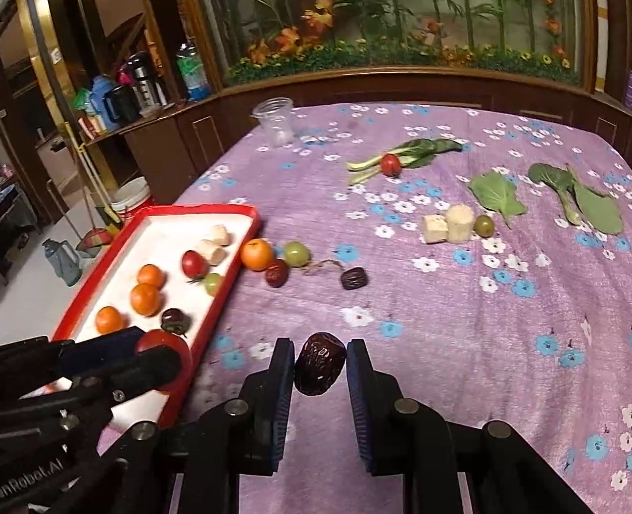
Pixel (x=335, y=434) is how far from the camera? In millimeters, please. 201 mm.
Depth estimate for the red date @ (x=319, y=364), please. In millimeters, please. It's 115 mm away.
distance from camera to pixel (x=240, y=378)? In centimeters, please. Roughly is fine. Around 25 cm.
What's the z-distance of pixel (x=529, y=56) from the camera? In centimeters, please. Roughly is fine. Roughly 92 cm.
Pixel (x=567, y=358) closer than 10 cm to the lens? no
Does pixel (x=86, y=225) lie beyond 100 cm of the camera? yes
